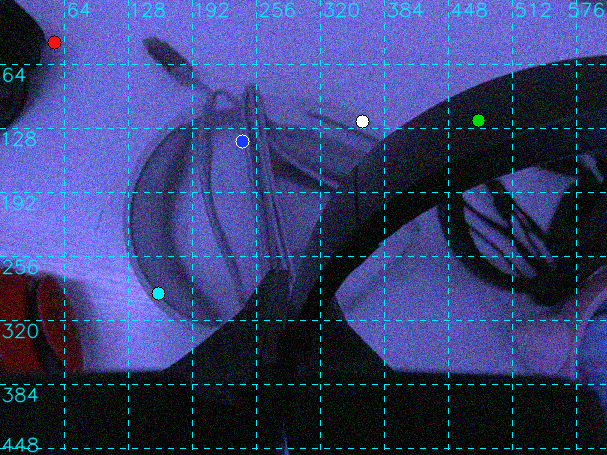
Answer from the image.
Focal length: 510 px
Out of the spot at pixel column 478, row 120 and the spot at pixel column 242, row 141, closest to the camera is the spot at pixel column 478, row 120.
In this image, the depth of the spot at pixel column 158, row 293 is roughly 35.1 cm.
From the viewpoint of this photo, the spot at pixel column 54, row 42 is 39.9 cm away.
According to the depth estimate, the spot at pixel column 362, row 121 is 34.4 cm from the camera.
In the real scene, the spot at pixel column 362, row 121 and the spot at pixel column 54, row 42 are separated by 24.8 cm, point to point.
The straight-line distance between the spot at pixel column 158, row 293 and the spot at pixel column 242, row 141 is 14.2 cm.
